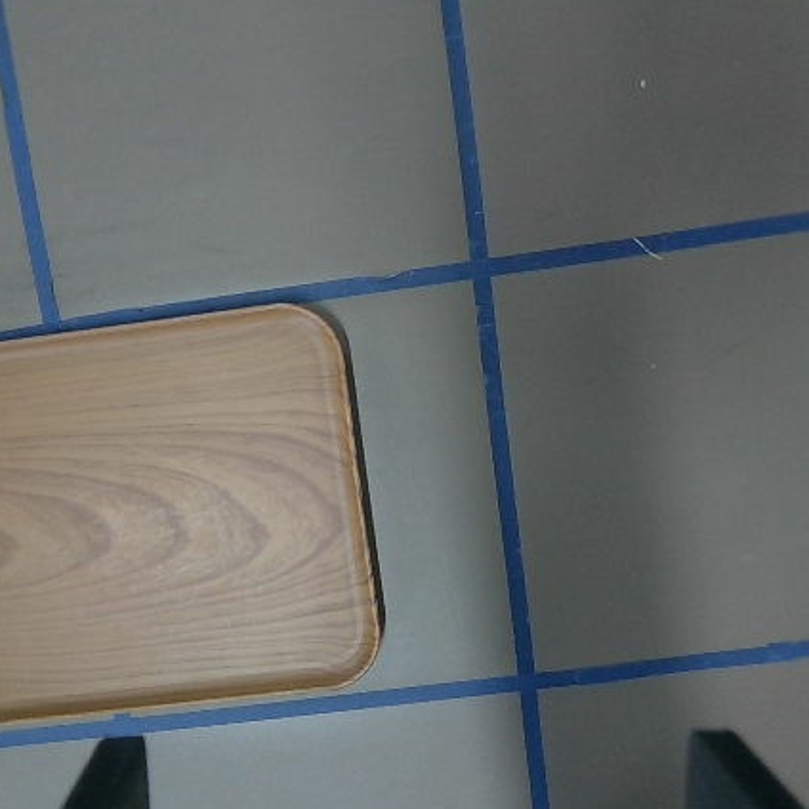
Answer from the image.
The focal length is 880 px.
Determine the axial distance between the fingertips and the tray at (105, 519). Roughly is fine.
About 0.35 meters, forward only.

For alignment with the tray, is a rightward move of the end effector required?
Nope

